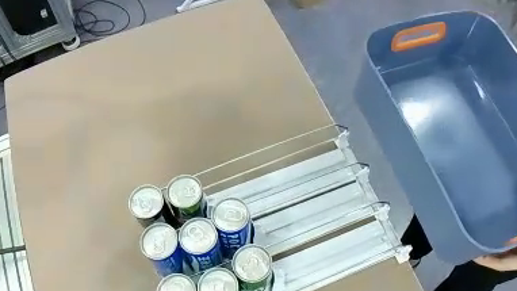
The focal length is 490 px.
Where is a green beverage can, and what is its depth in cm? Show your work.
Pixel: (251, 261)
Opposite edges: (234, 272), (272, 272)
Size in pixels = 272 - 234 = 38 px
True size ~ 4.8 cm
Distance = focal length * true size / size in pixels = 490 * 4.8 / 38 = 61.9 cm
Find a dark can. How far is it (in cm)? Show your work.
Pixel: (230, 217)
Opposite edges: (218, 231), (251, 221)
Size in pixels = sqrt((251 - 218)**2 + (231 - 221)**2) = 34 px
True size ~ 4.5 cm
Distance = focal length * true size / size in pixels = 490 * 4.5 / 34 = 64.9 cm
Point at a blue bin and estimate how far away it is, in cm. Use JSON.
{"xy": [479, 149], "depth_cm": 60.8}
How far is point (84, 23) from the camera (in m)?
2.132
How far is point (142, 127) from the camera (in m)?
0.870
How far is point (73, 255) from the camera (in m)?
0.766
